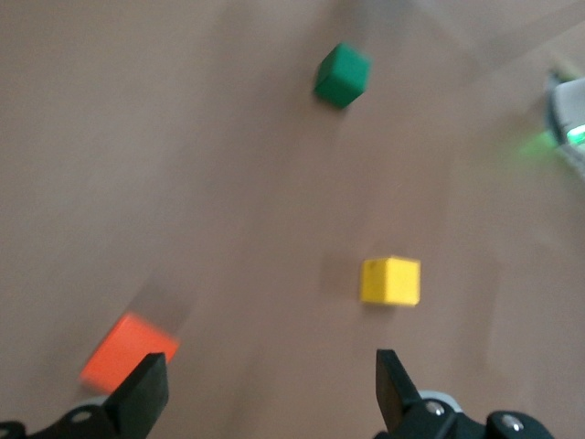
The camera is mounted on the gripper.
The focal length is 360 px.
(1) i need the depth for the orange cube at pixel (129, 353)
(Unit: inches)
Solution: Approximately 11 in.
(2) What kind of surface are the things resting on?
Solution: A plain, smooth brownish-grey surface
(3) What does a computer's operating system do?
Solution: It manages the computer's hardware and lets other programs run.
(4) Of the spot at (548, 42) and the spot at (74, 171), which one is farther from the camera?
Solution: The spot at (548, 42).
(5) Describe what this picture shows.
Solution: A camera above a gripper with two dark fingers looks down at a few coloured blocks on a plain surface, with a device showing a green light at the right edge.
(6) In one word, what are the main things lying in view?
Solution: Blocks
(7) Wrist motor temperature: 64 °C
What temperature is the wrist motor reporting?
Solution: The wrist motor is reporting 64 °C.
